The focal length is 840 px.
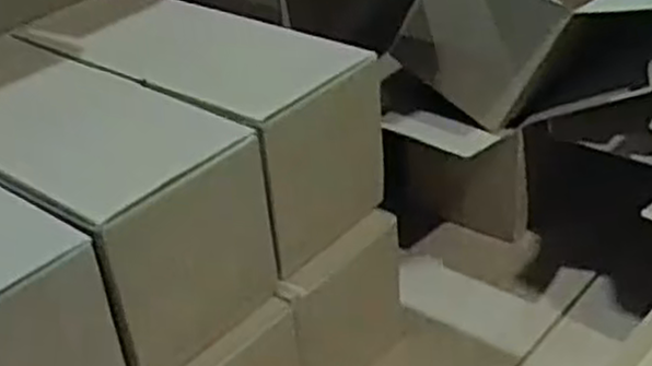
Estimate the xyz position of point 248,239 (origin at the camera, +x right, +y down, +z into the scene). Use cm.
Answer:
(-3.7, 2.7, 40.1)

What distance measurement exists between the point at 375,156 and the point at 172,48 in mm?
130

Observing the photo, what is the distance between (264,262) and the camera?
16.43 inches

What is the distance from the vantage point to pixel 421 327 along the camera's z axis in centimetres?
53.7

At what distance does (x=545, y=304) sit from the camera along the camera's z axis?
54.9 centimetres

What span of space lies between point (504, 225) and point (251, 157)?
0.277 metres

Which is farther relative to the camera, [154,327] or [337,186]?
[337,186]

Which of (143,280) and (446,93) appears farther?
(446,93)

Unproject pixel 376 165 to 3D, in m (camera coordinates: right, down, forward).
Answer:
(0.029, -0.010, 0.482)

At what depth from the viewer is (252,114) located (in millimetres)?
394

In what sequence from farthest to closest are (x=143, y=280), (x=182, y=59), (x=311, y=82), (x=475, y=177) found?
1. (x=475, y=177)
2. (x=182, y=59)
3. (x=311, y=82)
4. (x=143, y=280)

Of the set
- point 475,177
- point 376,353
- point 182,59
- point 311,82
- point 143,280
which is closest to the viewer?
point 143,280

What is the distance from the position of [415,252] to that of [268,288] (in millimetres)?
210

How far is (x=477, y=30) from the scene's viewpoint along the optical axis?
0.522 m

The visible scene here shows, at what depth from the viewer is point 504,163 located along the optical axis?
576 mm

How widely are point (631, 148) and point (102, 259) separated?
1.110 feet

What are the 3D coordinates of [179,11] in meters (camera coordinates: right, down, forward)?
(-0.089, -0.105, 0.509)

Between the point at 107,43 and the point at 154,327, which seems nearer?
the point at 154,327

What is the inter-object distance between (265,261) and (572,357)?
0.690ft

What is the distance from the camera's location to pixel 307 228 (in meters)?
0.445

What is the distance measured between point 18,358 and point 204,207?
0.332ft

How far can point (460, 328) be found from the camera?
0.534 m

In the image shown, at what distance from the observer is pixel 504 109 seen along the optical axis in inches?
20.85
